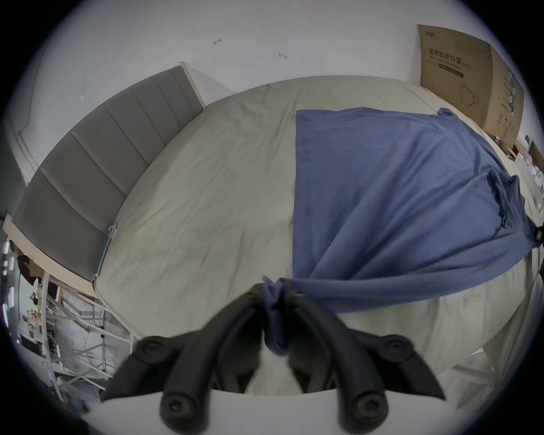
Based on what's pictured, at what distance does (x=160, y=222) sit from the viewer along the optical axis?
0.258 metres

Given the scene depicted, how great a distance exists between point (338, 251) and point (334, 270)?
0.018m

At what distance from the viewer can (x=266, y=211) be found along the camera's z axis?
0.203 m

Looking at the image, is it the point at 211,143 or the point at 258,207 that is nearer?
the point at 258,207

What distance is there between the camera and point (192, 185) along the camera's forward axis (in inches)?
11.41

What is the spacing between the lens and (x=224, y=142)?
36.4cm

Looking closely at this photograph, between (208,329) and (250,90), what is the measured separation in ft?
3.385

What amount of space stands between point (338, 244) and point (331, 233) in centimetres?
2.1

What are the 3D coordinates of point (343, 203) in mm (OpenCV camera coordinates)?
(84, -17, 178)

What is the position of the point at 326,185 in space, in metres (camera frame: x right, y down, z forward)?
(0.071, -0.043, 0.200)

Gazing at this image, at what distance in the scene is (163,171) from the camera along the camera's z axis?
39.2cm

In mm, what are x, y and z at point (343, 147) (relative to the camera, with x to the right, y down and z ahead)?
(120, -120, 238)

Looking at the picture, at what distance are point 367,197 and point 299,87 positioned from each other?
643 millimetres

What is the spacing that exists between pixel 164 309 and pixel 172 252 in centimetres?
8.5

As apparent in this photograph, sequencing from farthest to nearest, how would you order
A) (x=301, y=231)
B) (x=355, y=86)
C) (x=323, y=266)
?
(x=355, y=86) → (x=301, y=231) → (x=323, y=266)

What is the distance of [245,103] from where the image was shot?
54.7 cm

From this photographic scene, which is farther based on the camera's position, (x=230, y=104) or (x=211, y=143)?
(x=230, y=104)

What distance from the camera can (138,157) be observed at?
0.450 meters

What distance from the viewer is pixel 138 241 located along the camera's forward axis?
0.251 m

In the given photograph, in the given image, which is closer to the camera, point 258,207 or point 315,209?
point 315,209

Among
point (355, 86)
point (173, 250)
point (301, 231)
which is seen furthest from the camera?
point (355, 86)

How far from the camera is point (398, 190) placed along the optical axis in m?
0.168

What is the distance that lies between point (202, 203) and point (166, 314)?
0.176m
